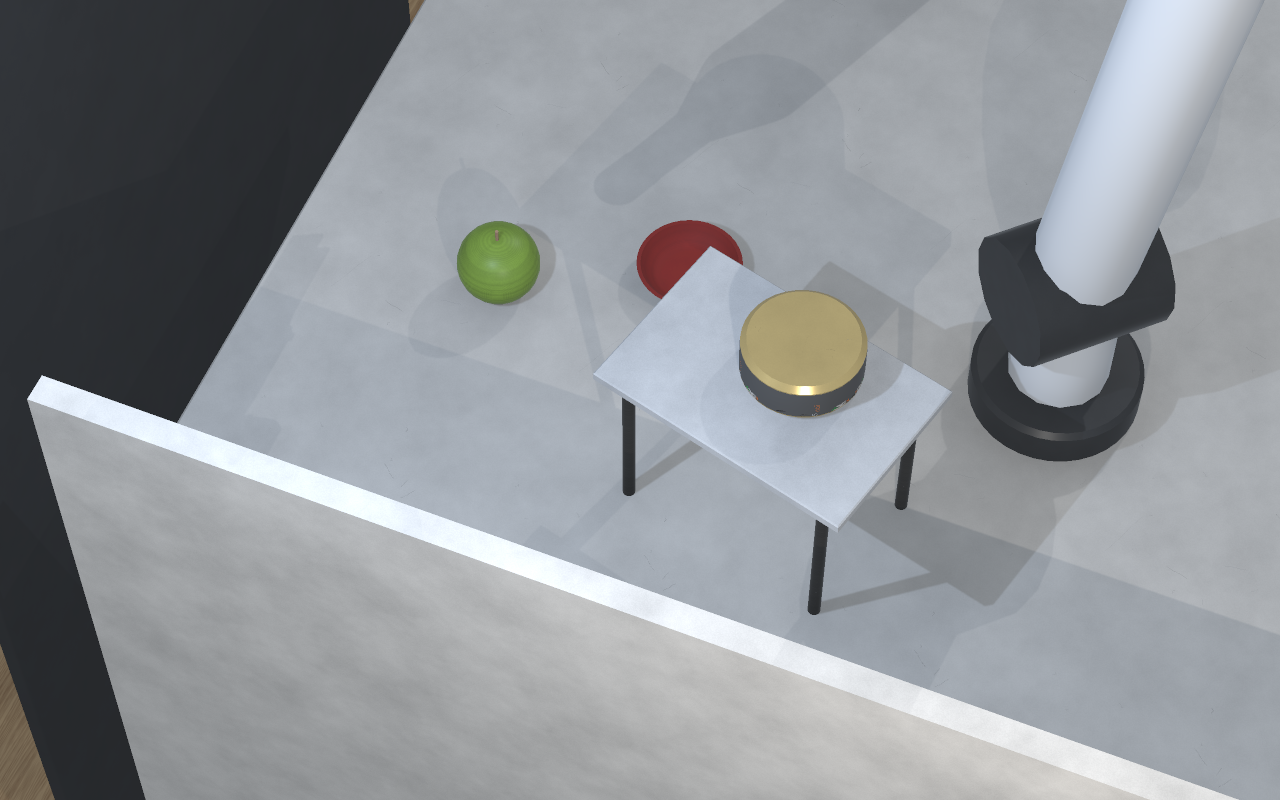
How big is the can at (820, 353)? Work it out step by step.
Physical span ≈ 8.4 cm
Opposite edges: (739, 353), (866, 353)
Apparent span = 866 − 739 = 127 px
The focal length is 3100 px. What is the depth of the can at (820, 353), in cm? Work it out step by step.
Distance = focal length × physical span / apparent span = 3100 × 8.4 / 127 = 205.0 cm
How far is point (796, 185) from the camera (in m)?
2.36
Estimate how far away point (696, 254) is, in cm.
231.9
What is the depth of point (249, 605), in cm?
211.6
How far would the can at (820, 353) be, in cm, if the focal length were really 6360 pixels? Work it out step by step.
Distance = focal length × physical span / apparent span = 6360 × 8.4 / 127 = 420.7 cm
